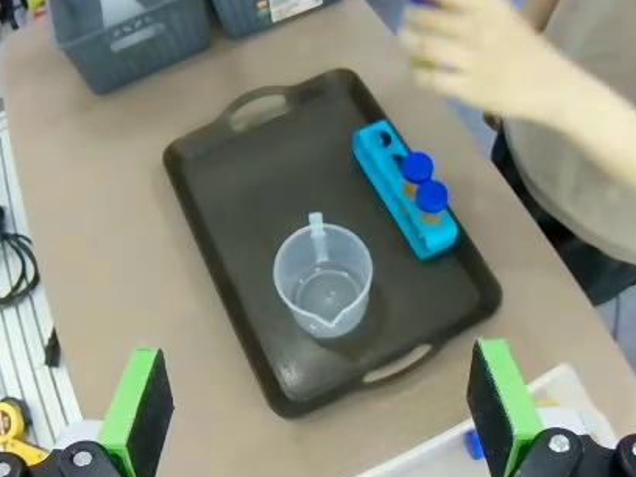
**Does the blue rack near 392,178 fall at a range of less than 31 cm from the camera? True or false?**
false

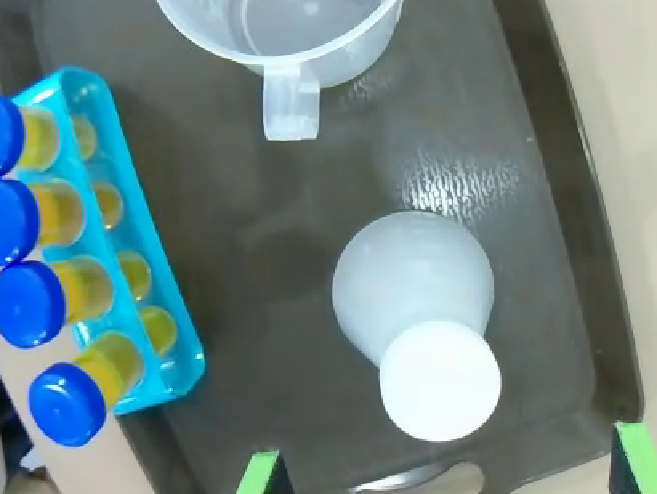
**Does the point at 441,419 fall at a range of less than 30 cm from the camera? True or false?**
true

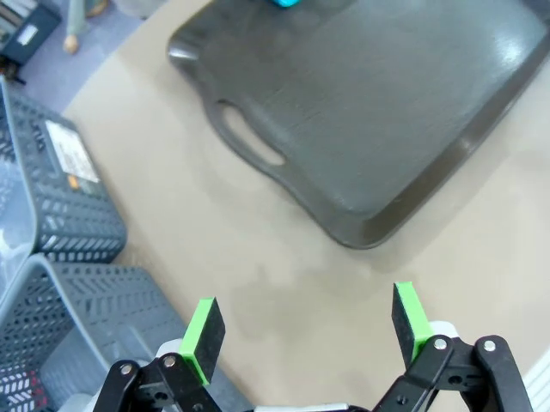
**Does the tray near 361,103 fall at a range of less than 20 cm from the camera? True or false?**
false

